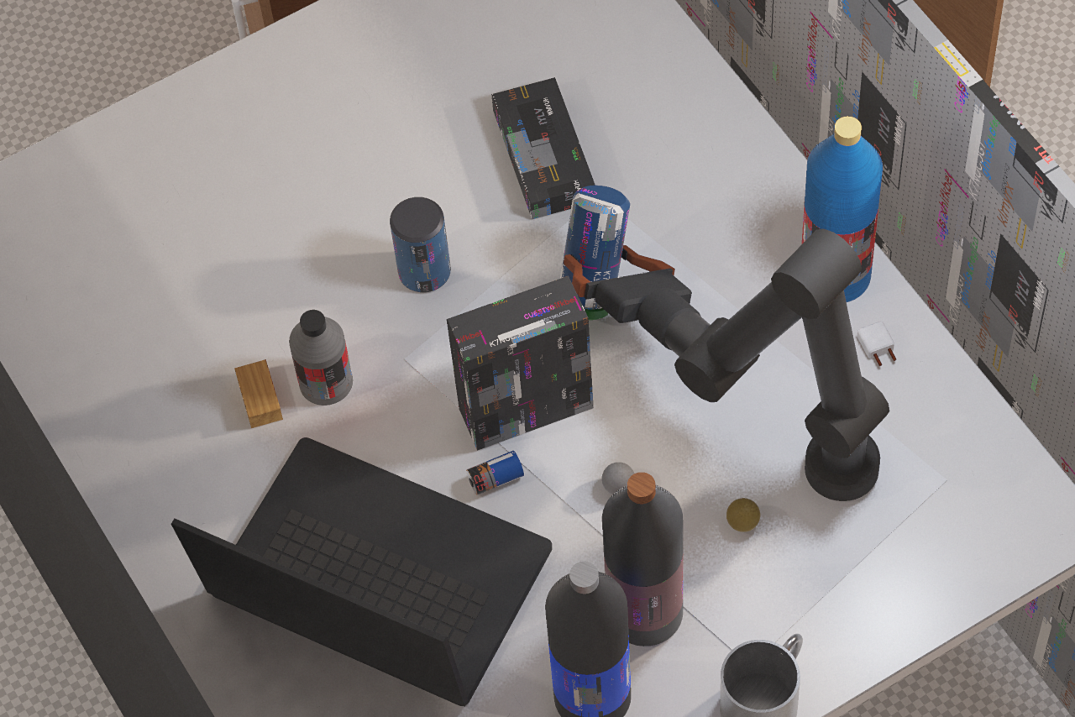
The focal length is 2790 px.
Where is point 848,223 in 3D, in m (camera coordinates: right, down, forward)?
(0.365, -0.158, 3.265)

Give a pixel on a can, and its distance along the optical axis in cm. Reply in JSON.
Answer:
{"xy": [420, 244], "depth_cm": 335.6}

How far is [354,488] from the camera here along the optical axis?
10.839 feet

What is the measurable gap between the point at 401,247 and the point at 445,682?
0.57m

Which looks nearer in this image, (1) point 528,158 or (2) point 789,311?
(2) point 789,311

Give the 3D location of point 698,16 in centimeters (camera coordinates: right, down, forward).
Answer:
(22.2, -47.3, 384.7)

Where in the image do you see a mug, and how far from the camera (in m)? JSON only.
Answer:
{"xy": [761, 679], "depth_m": 3.163}

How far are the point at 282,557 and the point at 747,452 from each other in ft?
1.85

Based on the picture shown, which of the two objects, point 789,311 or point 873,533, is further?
point 873,533

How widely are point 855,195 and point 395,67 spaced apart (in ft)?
2.35

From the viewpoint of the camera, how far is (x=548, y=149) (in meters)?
3.51

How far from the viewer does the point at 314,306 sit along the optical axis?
3.45 m

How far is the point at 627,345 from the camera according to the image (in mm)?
3400

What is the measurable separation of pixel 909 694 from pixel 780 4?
101.5 centimetres

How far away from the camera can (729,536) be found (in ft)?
10.70

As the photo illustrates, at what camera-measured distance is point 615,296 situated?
324.8 centimetres

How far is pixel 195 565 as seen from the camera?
316.4 cm

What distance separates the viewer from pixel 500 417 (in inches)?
129.49

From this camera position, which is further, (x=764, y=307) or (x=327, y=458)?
(x=327, y=458)
